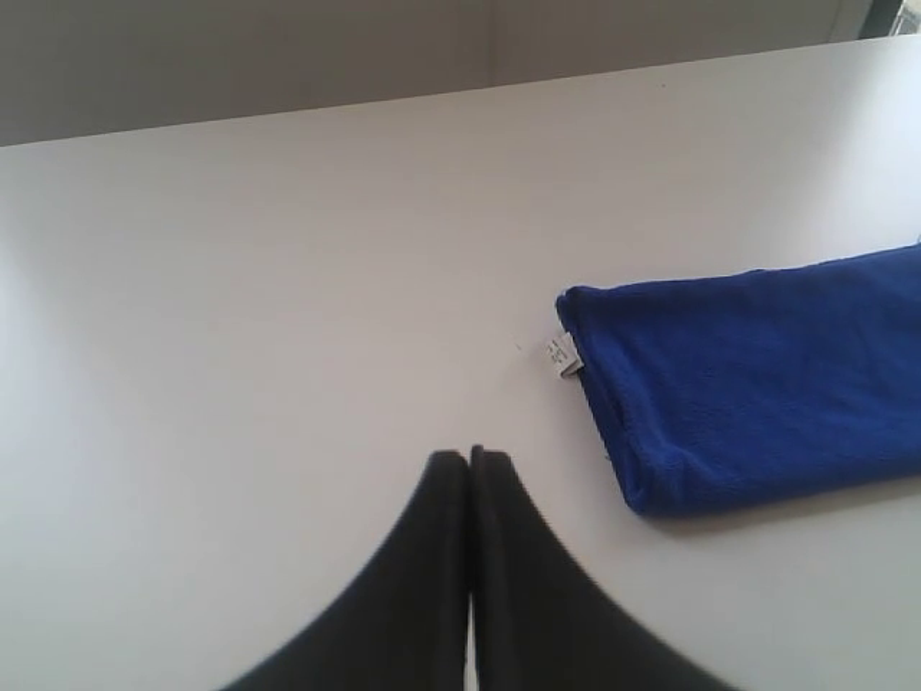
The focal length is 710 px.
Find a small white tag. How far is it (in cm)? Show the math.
Pixel: (561, 349)
Opposite edges: (556, 337), (572, 375)
Apparent span = √((572 - 556)² + (375 - 337)²) = 41 px
Physical span ≈ 2.8 cm
Depth = focal length · physical span / apparent span = 710 · 2.8 / 41 = 48.5 cm
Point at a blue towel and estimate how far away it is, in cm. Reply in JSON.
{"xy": [753, 387], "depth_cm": 43.1}
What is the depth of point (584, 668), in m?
0.061
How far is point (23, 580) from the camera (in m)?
0.371
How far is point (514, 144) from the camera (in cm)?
66.2
